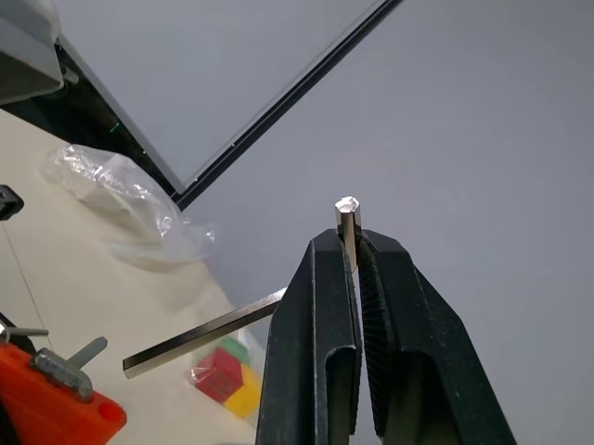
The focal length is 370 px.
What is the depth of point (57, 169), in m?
0.45
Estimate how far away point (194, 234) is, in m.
0.57
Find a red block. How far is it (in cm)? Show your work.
Position in the image: (217, 375)
Edge pixels: (202, 391), (236, 357)
Span in the image = √((236 - 202)² + (391 - 357)²) = 48 px
Real span ≈ 5.1 cm
Depth = focal length × real span / span in the image = 370 × 5.1 / 48 = 39.3 cm
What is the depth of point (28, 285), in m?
0.31
